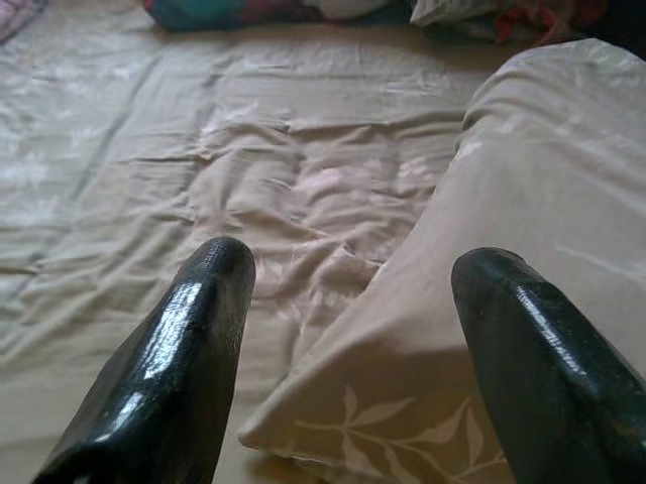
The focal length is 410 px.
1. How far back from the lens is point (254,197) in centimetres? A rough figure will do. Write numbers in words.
fifty-three centimetres
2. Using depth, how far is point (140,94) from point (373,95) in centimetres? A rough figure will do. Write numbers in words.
forty-two centimetres
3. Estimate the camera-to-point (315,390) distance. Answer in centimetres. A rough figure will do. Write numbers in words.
twenty-nine centimetres
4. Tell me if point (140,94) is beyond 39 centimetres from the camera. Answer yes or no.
yes
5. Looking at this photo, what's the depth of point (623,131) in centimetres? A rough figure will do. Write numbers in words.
forty-one centimetres
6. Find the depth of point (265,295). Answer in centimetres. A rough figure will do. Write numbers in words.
forty-two centimetres
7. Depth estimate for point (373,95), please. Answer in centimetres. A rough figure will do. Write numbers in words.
seventy-two centimetres
